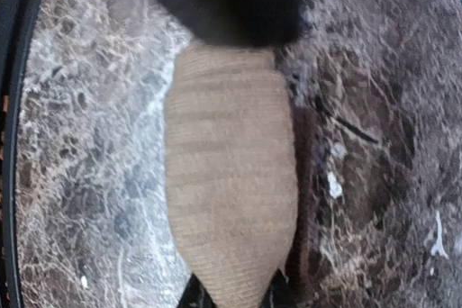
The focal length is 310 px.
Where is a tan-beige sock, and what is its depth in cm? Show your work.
Pixel: (231, 174)
Endpoints: (169, 219), (296, 214)
Apparent span = sqrt((296 - 169)**2 + (219 - 214)**2) = 127 px
Actual span ~ 3.6 cm
Depth = focal length * actual span / apparent span = 310 * 3.6 / 127 = 8.8 cm
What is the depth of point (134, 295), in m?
0.118
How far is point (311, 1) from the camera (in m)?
0.126
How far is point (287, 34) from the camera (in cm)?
12.5
